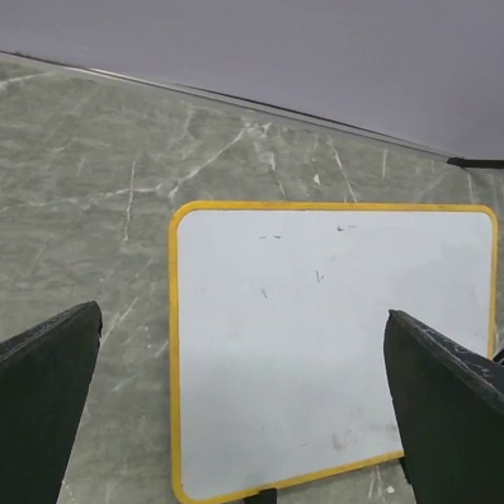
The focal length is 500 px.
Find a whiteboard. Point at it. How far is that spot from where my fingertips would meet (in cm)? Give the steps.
Where the fingertips would meet: pixel (241, 318), depth ≈ 14.9 cm
Whiteboard: pixel (283, 288), depth ≈ 35.8 cm
Ahead = object depth - fingertip depth = 35.8 - 14.9 = 20.9 cm
Right of the fingertips ≈ 2.2 cm
Down from the fingertips ≈ 0.3 cm
Total distance = √(ahead² + right² + down²) = √(20.9² + 2.2² + 0.3²) = 21.0 cm
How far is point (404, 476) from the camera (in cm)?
43.3
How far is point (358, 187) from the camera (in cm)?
64.0
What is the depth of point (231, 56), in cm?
61.3
